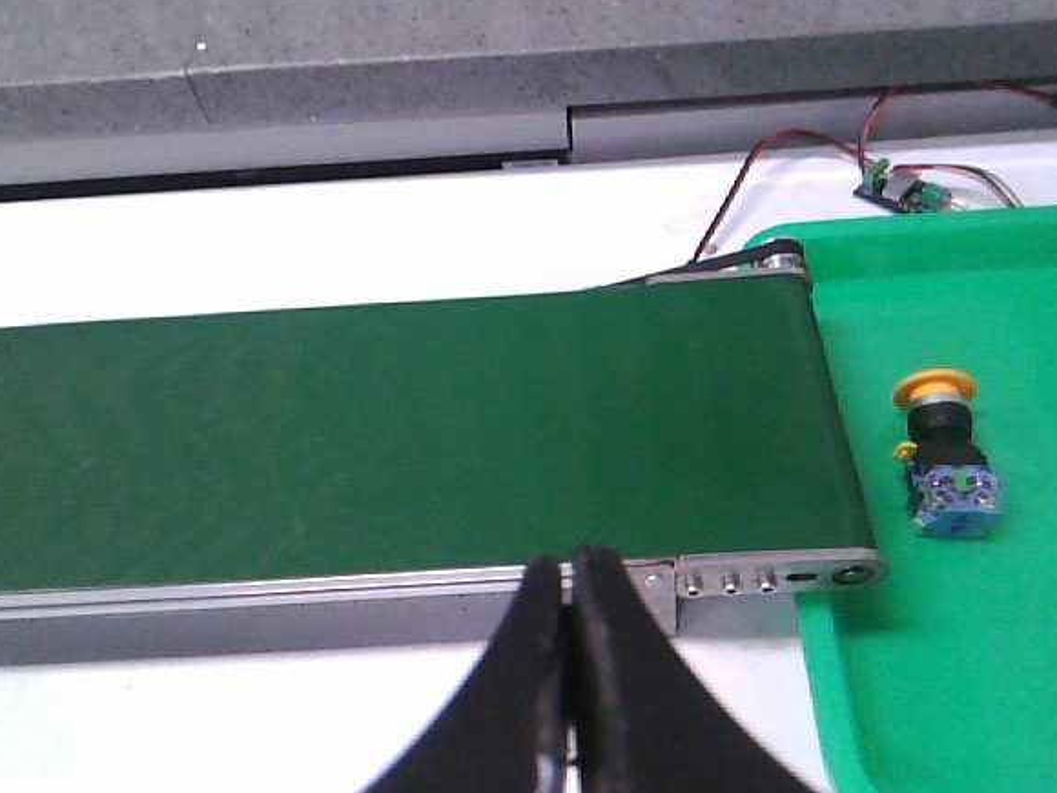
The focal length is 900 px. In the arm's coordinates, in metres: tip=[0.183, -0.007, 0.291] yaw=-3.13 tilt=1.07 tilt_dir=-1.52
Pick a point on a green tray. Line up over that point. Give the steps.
Green tray: pixel (983, 682)
Spot straight below the gripper: below the image
Gap right in the image ≈ 0.141 m
Gap up in the image ≈ 0.093 m
Image right, in the arm's axes = (cos(yaw), sin(yaw)) = (cos(-3.13), sin(-3.13)) = (-1.000, -0.012)
Image up, in the arm's axes = (-sin(yaw), cos(yaw)) = (0.012, -1.000)
Move = gap right * image right + gap up * image up = 0.141 * (-1.000, -0.012) + 0.093 * (0.012, -1.000) = (-0.140, -0.095) m
Goal = tip + move = (0.183, -0.007) + (-0.140, -0.095) = (0.043, -0.102) m
Distance to move = sqrt((-0.140)^2 + (-0.095)^2) = 0.169 m
Lined up to begin with (within 0.02 m)? 0.169 >= 0.02, so no
